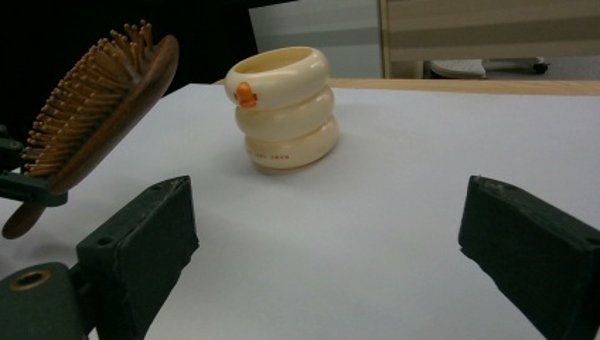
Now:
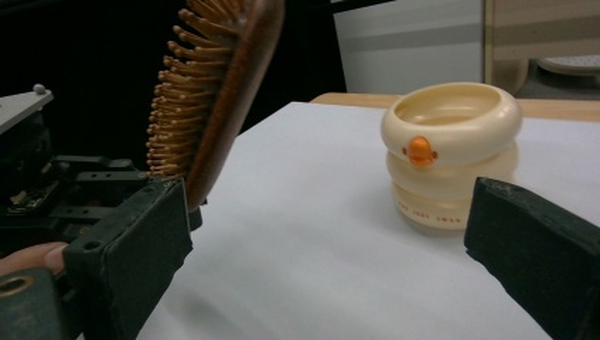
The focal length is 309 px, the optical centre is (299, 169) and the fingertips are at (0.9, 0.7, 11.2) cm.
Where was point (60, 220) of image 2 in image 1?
out of view
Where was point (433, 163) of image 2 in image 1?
[256, 105]
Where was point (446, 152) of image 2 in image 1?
[264, 94]
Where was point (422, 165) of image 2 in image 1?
[248, 107]
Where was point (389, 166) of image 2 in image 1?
[237, 118]
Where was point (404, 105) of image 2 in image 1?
[248, 65]
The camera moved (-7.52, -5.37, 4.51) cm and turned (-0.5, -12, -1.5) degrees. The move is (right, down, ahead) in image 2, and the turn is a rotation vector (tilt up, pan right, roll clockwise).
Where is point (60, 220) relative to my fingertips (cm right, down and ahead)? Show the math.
Same point in image 1: out of view, so can't triangulate
Depth ≈ 18.6 cm
Right of the camera ≈ -14.6 cm
Down from the camera ≈ 3.1 cm
Offset = (right, down, depth) - fingertips = (-14.6, 3.1, 18.6) - (0.9, 0.7, 11.2) = (-15.5, 2.4, 7.4) cm
Would the fingertips close on that exact spot? no
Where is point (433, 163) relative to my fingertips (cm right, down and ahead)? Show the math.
Same point in image 1: (256, 105)
Lens distortion: small
Corrected for the turn = (256, 105) rotated by (0.5, 12, 1.5) degrees = (323, 102)
Parallax in x = 323 - 433 = -110 px
Pixels from centre = 323 - 299 = 24 px
Depth = (focal length × move right - pixels from centre × move ahead) / parallax = (309 × (-7.52) - 24 × 4.51) / (-110) = (-2323.68 - 108.24) / (-110) = -2431.92 / (-110) = 22.1 cm
Right of the camera = (x - centre x) × depth / focal length = (433 - 299) × 22.1 / 309 = 9.6 cm
Down from the camera = (y - centre y) × depth / focal length = (163 - 169) × 22.1 / 309 = -0.4 cm
Offset = (right, down, depth) - fingertips = (9.6, -0.4, 22.1) - (0.9, 0.7, 11.2) = (8.7, -1.1, 10.9) cm
Would the fingertips close on that exact spot? no
